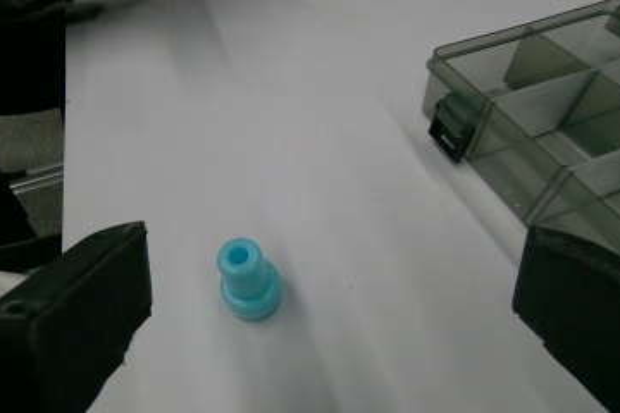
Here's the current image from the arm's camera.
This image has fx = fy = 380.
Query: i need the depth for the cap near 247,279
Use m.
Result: 0.146
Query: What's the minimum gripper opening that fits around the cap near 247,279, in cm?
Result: 2.6
